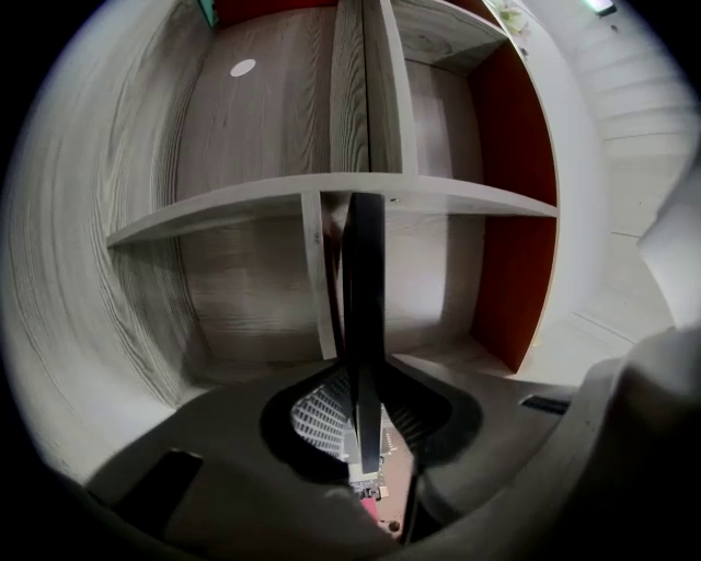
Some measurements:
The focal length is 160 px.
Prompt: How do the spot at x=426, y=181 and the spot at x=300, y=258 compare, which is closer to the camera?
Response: The spot at x=426, y=181 is nearer.

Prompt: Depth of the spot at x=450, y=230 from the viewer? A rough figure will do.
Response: Estimated at 23 centimeters.

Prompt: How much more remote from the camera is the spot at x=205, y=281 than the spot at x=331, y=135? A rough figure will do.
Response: About 4 centimeters.

